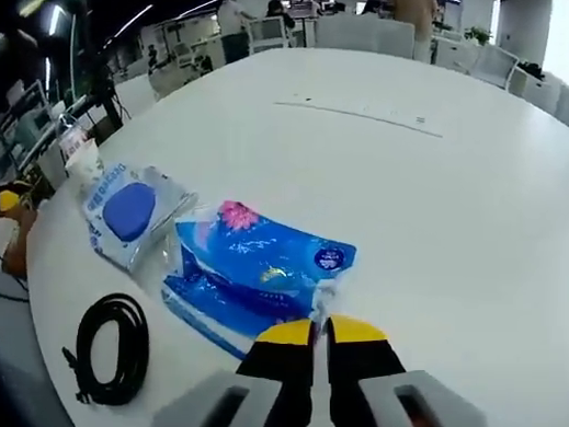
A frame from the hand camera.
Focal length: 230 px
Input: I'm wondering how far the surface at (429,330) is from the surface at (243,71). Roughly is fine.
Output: 76cm
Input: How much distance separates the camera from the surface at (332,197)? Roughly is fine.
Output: 22cm
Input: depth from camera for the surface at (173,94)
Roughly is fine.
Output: 60cm
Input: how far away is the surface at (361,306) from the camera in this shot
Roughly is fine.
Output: 15cm
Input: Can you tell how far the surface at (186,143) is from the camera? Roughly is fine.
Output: 34cm
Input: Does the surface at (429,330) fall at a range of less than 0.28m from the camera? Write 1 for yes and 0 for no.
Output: 1
